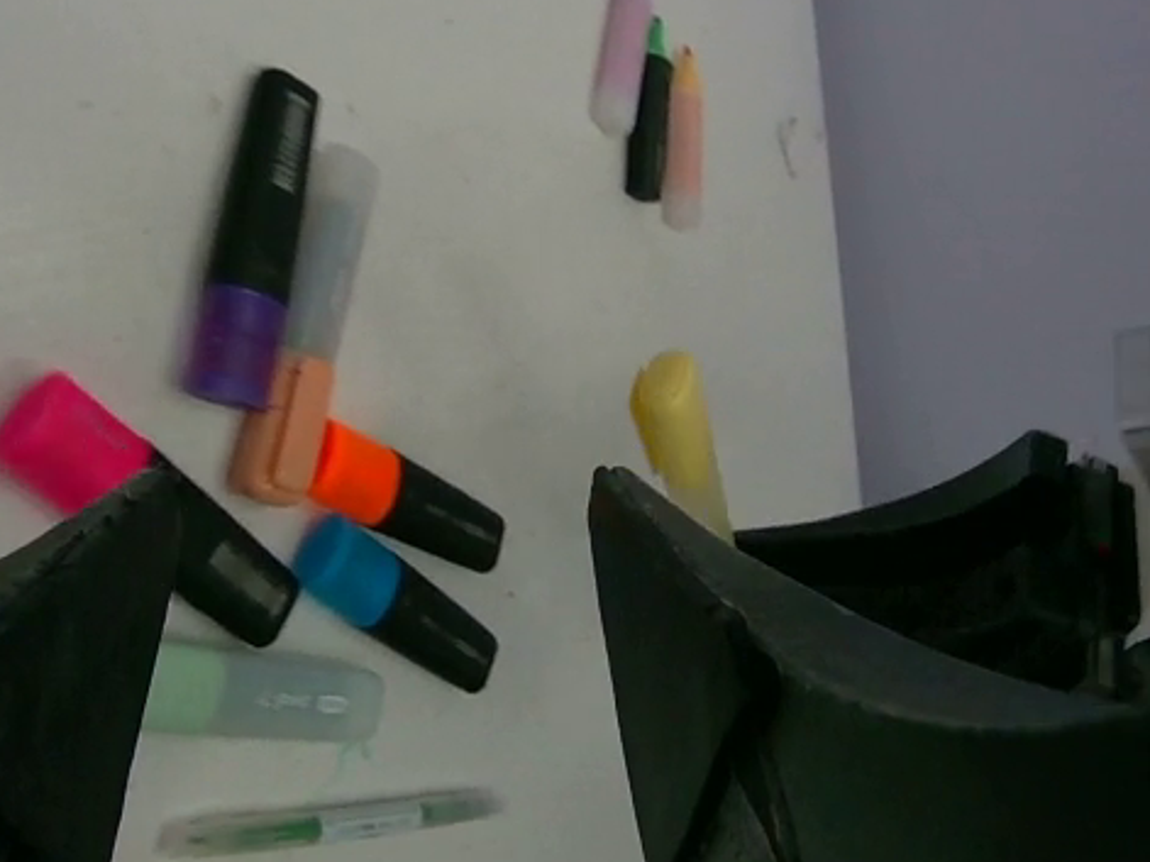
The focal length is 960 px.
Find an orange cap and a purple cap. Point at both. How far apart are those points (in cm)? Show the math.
Orange cap: pixel (355, 482), depth ≈ 30.4 cm
Purple cap: pixel (235, 343), depth ≈ 27.1 cm
Offset across the image ≈ 5.5 cm
Depth offset = 30.4 − 27.1 = 3.3 cm
Straight-line distance = √(offset across the image² + depth offset²) = √(5.5² + 3.3²) = 6.4 cm
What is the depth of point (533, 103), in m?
0.424
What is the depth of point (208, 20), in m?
0.289
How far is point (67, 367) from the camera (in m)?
0.247
